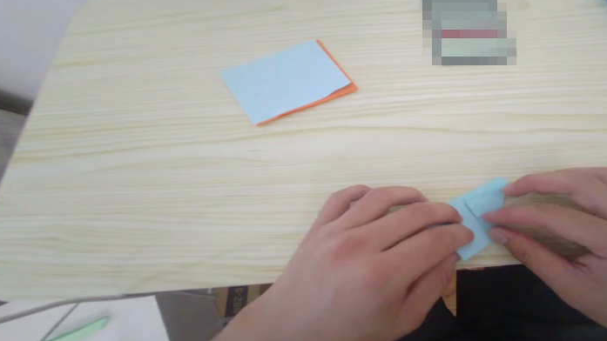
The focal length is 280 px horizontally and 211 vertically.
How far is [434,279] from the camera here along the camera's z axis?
169 millimetres

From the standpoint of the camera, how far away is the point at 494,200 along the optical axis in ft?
0.62

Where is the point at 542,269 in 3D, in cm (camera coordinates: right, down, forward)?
(15.1, 8.9, 15.1)

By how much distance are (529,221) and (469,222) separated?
0.154ft

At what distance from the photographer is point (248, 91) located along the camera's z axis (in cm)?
27.1

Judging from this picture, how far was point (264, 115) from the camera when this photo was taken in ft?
0.86

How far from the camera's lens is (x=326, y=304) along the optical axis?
158 mm

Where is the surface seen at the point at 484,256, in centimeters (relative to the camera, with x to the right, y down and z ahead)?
(13.3, 8.8, 18.9)

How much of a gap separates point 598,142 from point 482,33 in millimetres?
178

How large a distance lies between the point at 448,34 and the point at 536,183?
0.696 feet

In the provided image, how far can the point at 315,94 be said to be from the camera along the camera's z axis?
255 mm

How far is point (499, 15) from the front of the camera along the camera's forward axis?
207mm

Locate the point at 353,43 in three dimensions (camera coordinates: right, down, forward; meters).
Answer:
(0.047, -0.172, 0.263)

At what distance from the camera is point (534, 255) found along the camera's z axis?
0.510 ft

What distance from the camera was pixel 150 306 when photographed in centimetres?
58.0
